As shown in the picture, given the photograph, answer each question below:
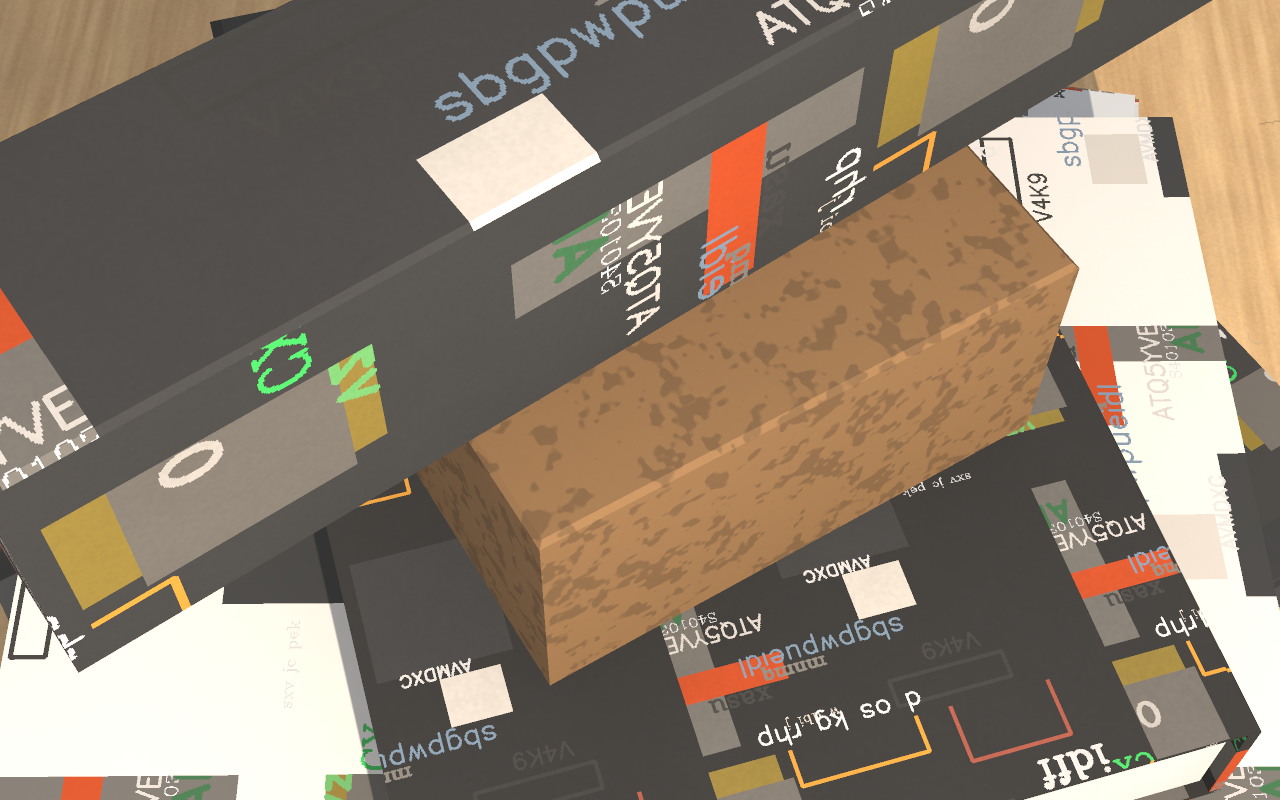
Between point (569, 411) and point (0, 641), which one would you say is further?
point (0, 641)

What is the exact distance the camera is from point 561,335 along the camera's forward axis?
0.23m

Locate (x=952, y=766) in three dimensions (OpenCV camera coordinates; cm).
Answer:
(4.3, 5.0, 25.8)

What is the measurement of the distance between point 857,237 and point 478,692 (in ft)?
0.27

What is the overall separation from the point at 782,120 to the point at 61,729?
0.476 ft

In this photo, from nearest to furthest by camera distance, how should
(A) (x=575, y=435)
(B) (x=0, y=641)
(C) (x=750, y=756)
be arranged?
1. (A) (x=575, y=435)
2. (C) (x=750, y=756)
3. (B) (x=0, y=641)

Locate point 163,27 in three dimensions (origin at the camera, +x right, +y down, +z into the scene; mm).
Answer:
(-110, -86, 436)

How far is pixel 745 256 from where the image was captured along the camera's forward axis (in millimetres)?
247

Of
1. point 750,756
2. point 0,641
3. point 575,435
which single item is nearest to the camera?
point 575,435

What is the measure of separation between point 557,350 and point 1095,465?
9.5 centimetres

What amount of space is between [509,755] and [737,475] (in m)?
0.05

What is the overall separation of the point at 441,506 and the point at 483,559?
1.4 centimetres

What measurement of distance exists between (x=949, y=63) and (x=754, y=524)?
67 millimetres

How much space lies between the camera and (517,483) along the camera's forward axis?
0.23m

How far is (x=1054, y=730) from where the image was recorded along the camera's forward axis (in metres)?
0.26

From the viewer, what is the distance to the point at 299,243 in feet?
0.66

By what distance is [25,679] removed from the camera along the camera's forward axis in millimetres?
289

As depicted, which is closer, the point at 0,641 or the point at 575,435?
the point at 575,435

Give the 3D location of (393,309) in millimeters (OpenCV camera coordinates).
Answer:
(-27, -10, 206)

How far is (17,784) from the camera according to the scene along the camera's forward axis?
28.0 centimetres

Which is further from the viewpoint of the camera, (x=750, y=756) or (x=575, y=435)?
(x=750, y=756)

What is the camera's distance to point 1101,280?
0.33 metres

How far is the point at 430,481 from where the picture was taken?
0.27 m
